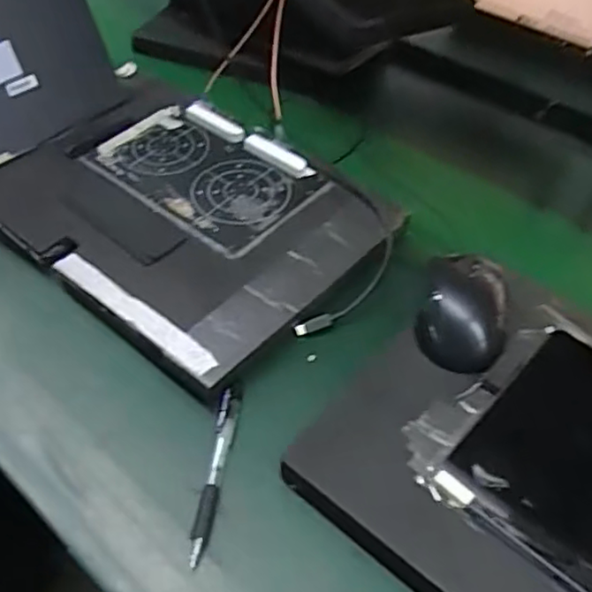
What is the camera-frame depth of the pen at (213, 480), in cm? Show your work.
Edges: (234, 386), (193, 570)
True size across the line of sight ≈ 12.9 cm
Size in pixels = √((234 − 193)² + (570 − 386)²) = 189 px
Focal length ≈ 660 px
Distance from the camera = focal length × true size / size in pixels = 660 × 12.9 / 189 = 45.0 cm
